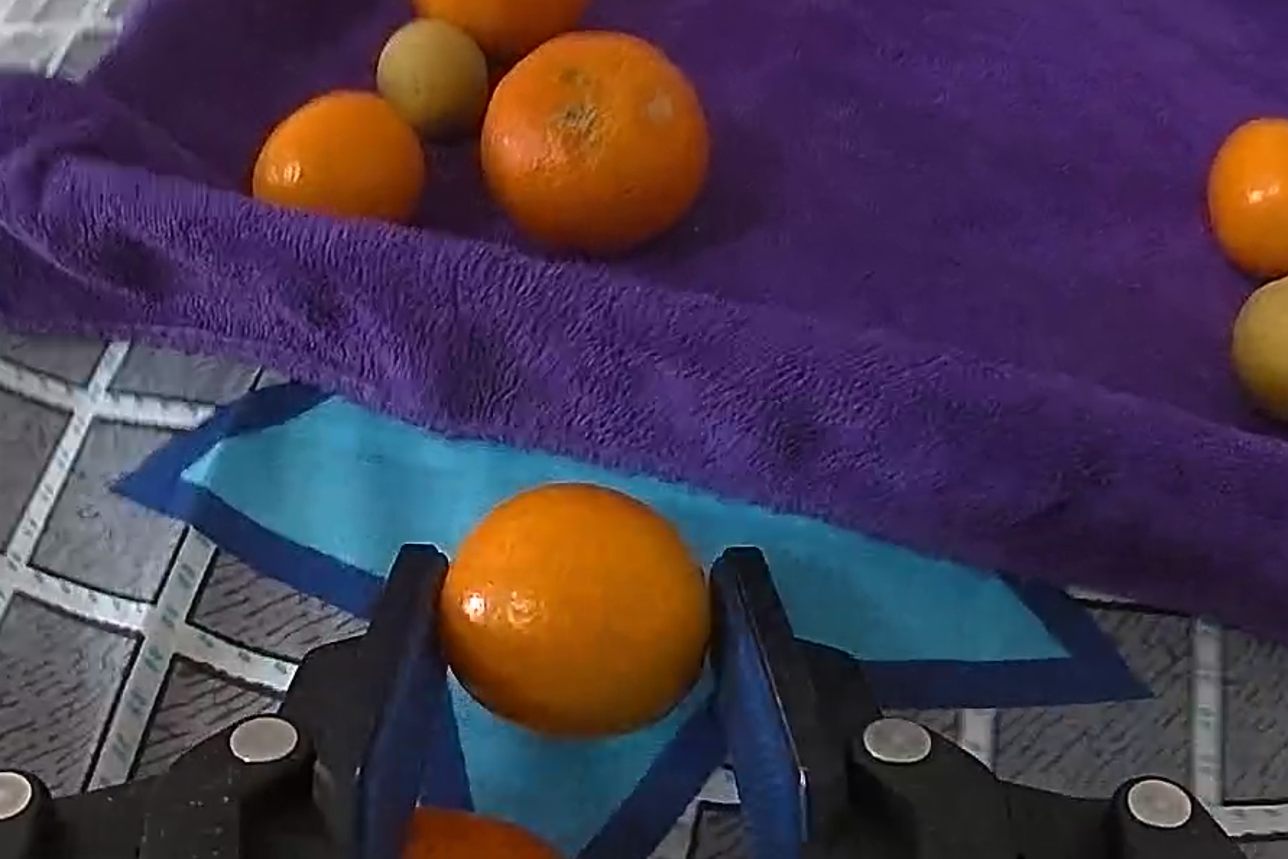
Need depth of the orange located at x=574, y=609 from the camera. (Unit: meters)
That's 0.099 meters.
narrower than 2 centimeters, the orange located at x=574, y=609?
no
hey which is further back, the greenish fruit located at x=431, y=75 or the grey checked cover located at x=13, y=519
The greenish fruit sits farther back.
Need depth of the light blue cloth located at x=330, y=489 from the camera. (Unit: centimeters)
The depth is 14.4 centimeters.
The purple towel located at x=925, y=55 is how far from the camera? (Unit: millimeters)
Depth: 194 millimeters.
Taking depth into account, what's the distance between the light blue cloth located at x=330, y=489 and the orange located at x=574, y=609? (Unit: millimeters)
They're about 62 millimeters apart.
